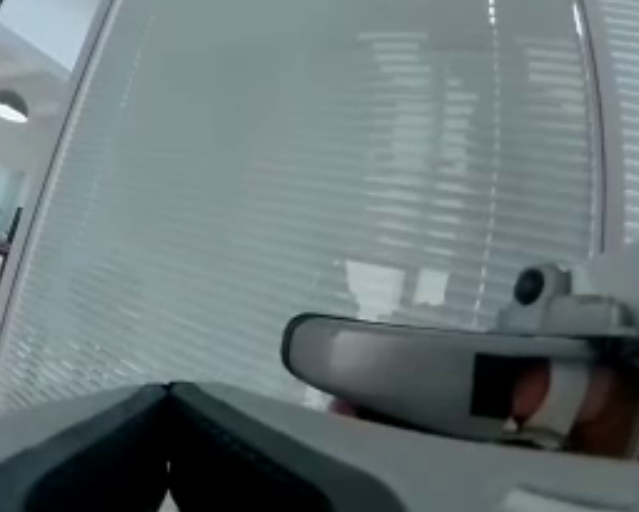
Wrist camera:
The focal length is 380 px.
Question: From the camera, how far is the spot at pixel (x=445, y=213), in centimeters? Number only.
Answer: 60.0

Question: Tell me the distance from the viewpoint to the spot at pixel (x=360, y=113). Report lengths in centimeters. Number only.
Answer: 64.2

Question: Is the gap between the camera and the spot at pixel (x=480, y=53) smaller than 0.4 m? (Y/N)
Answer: N

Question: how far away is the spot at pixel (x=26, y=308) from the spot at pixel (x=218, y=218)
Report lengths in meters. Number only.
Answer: 0.545

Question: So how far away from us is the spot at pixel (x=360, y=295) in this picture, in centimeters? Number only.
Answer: 60.5

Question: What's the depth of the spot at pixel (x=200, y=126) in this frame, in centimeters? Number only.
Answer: 69.6

